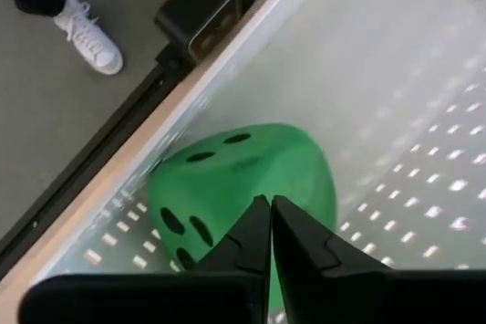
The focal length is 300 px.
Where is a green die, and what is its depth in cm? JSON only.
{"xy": [254, 160], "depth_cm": 13.6}
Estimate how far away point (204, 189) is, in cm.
13.7
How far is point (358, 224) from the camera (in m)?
0.217
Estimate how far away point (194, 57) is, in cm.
18.2
